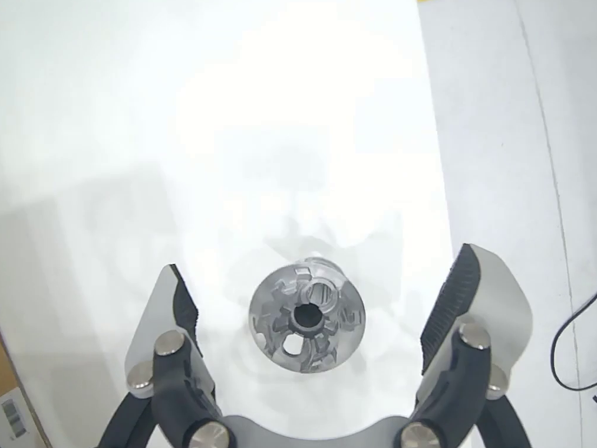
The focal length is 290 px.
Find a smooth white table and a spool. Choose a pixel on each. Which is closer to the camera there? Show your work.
Smooth white table: at (135, 105), depth ≈ 17.7 cm
Spool: at (306, 320), depth ≈ 13.8 cm
Compare the depths: 13.8 < 17.7
Closer: spool
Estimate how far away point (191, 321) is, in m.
0.099
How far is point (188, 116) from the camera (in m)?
0.177
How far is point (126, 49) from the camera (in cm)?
17.2
